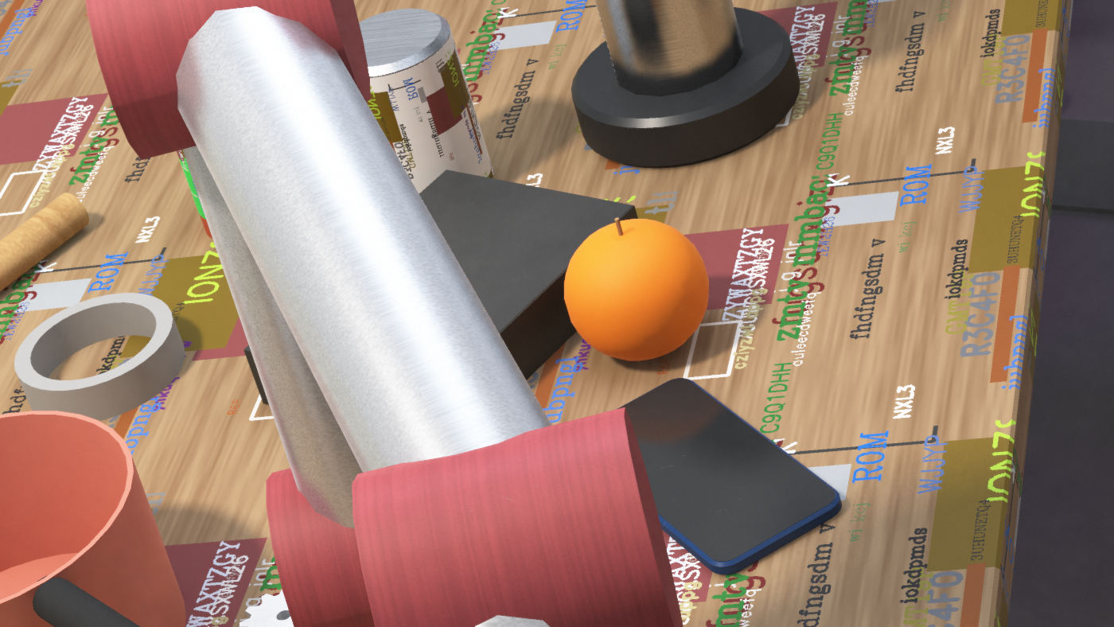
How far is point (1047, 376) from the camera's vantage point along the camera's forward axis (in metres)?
2.968

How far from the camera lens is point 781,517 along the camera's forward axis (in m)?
1.594

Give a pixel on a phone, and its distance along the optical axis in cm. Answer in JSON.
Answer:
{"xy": [722, 479], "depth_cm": 163.2}

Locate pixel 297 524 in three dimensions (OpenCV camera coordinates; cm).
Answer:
(-11.1, 9.1, 138.4)

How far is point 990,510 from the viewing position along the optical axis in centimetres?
157.2

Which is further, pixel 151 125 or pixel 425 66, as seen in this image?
pixel 425 66

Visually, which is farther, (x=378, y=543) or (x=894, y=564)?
(x=894, y=564)

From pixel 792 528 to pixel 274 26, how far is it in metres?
0.456

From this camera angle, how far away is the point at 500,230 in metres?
1.825

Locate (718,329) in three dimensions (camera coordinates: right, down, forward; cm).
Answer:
(8.8, 0.8, 176.0)

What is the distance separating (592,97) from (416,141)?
0.376ft

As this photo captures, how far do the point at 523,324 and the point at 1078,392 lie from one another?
4.211 feet

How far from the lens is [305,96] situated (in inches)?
48.13

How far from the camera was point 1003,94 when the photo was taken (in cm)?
188.8

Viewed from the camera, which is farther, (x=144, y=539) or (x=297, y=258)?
(x=144, y=539)

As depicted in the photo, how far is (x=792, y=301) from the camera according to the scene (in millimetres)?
1764

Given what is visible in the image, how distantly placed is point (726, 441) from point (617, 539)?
2.005 ft

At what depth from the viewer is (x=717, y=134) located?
1.896 metres
